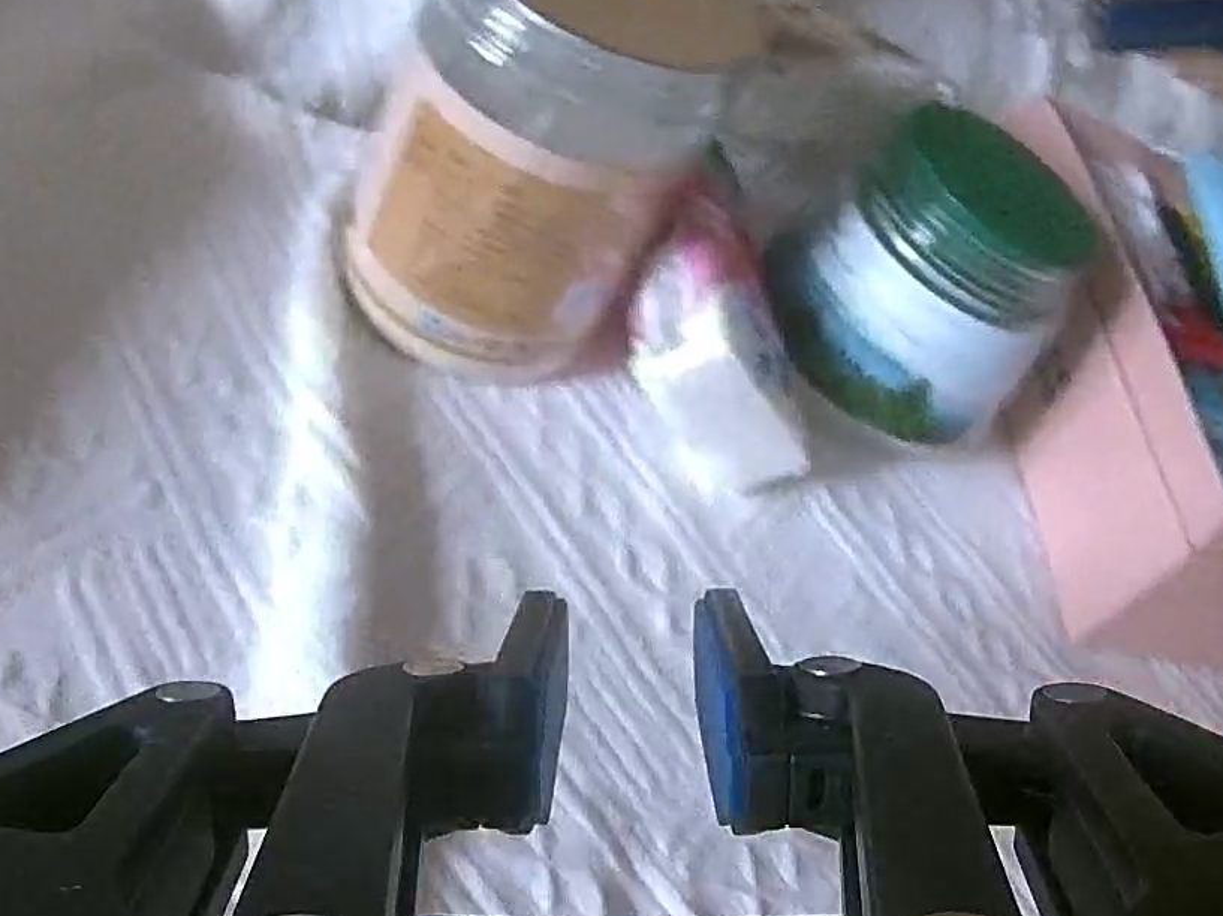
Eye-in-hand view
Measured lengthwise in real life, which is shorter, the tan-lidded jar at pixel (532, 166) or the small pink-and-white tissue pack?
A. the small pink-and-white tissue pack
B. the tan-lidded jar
A.
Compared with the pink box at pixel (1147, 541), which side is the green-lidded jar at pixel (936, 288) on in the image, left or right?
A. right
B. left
B.
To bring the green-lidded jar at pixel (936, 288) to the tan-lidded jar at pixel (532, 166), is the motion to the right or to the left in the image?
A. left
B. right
A.
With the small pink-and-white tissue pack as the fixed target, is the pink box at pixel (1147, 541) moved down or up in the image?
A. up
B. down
A.
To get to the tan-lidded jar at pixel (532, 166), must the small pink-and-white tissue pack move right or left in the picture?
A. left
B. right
A.
